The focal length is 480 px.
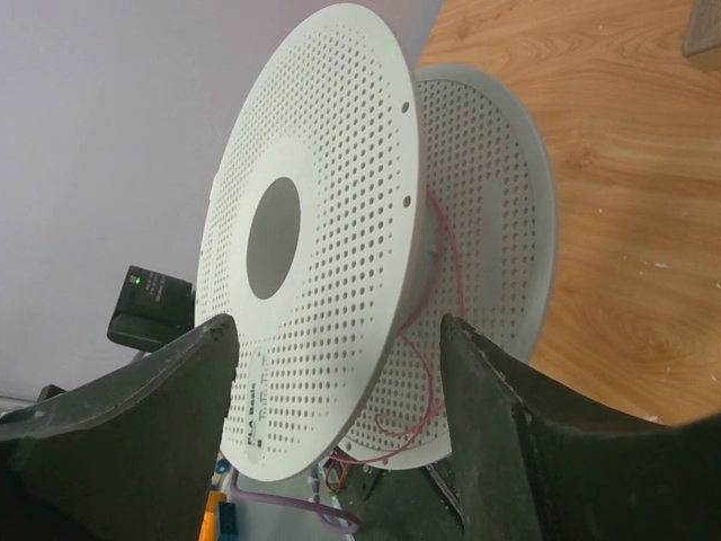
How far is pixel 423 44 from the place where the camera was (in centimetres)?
76.5

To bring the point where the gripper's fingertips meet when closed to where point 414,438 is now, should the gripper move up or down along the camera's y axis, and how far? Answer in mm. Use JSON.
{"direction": "down", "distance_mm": 51}

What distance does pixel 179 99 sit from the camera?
2.248 feet

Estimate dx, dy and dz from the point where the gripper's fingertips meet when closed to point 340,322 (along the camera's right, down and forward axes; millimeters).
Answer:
(2, 0, 8)

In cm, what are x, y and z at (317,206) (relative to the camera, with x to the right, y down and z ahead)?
(-1.7, -2.4, 18.5)

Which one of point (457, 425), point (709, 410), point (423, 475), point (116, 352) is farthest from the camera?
point (116, 352)

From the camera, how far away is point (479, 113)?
19.9 centimetres

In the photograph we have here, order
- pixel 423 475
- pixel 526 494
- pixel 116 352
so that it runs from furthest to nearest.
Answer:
pixel 116 352
pixel 423 475
pixel 526 494

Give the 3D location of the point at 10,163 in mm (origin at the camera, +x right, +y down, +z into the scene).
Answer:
(-475, -145, 641)

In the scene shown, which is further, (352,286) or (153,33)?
(153,33)

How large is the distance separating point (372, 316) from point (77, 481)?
91mm

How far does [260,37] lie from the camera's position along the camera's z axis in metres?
0.697

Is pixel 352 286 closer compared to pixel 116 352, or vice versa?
pixel 352 286

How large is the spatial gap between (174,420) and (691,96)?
0.386m

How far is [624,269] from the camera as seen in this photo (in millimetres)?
338

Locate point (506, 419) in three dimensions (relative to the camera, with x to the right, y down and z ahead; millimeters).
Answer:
(24, 24, 79)

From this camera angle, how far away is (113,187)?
690 millimetres

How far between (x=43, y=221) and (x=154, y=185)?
0.161 m

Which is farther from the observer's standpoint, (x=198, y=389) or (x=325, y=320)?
(x=325, y=320)

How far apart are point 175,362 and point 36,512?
0.045 metres

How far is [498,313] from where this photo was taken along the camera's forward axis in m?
0.179

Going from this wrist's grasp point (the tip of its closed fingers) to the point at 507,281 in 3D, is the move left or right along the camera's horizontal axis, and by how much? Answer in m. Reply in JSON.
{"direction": "right", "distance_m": 0.062}

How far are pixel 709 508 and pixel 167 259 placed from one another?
779mm

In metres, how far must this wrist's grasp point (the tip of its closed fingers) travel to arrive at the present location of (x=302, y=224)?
0.059

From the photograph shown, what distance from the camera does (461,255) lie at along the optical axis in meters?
0.196

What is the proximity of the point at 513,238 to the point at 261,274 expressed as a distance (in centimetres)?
11.3

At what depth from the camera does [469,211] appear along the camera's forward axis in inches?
7.72
